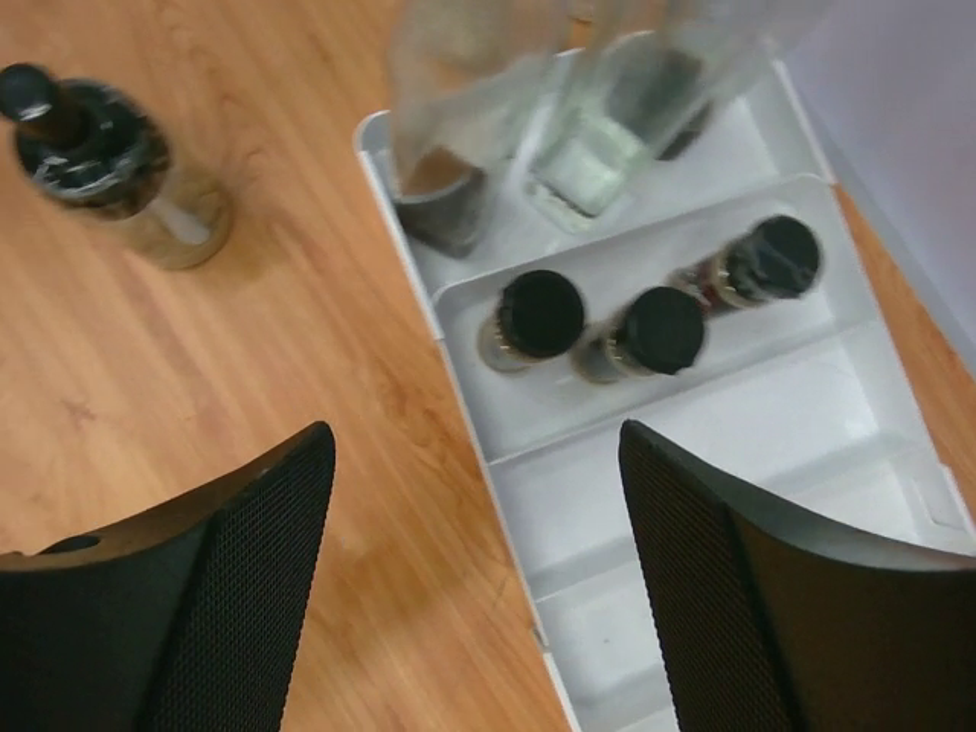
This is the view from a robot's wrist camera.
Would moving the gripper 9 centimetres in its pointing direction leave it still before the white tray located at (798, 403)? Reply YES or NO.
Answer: YES
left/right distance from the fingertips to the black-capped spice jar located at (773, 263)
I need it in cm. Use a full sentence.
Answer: The TCP must translate sideways to align with the black-capped spice jar located at (773, 263), by 14.1 centimetres to the right.
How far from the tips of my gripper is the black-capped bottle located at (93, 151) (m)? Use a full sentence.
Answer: The distance separating the black-capped bottle located at (93, 151) from the fingertips is 0.219 metres.
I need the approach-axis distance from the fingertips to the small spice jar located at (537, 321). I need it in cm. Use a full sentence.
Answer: In the gripper's forward direction, the gap from the tips to the small spice jar located at (537, 321) measures 10.6 centimetres.
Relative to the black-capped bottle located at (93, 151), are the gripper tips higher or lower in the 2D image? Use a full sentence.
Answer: The gripper tips are lower in the 2D image.
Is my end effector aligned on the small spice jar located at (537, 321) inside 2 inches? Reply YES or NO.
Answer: NO
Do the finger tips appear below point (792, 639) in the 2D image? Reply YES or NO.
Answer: NO.
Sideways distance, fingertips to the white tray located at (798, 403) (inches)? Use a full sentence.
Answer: The horizontal offset in the image from the tool tip to the white tray located at (798, 403) is 8.3 inches to the right.
